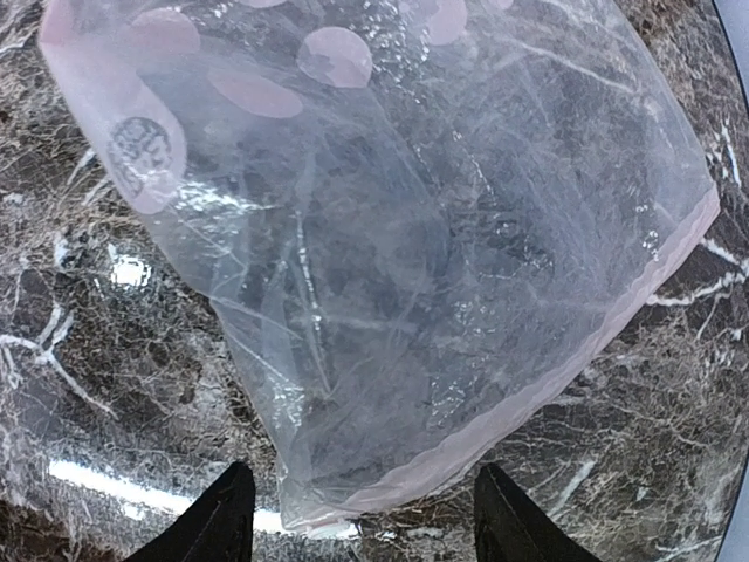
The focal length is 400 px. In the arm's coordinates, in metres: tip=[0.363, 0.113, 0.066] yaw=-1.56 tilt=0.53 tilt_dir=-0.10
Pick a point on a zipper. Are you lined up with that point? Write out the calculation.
Zipper: at (639, 297)
Spot straight below the gripper: (357, 429)
Gap right in the image ≈ 0.131 m
Gap up in the image ≈ 0.048 m
Image right, in the arm's axes = (cos(yaw), sin(yaw)) = (cos(-1.56), sin(-1.56)) = (0.011, -1.000)
Image up, in the arm's axes = (-sin(yaw), cos(yaw)) = (1.000, 0.011)
Move = gap right × image right + gap up × image up = 0.131 × (0.011, -1.000) + 0.048 × (1.000, 0.011) = (0.049, -0.130) m
New position = tip + move = (0.363, 0.113) + (0.049, -0.130) = (0.412, -0.017) m
Distance to move = √(0.049² + (-0.130)²) = 0.139 m
Lined up (within 0.02 m)? 0.139 ≥ 0.02, so no
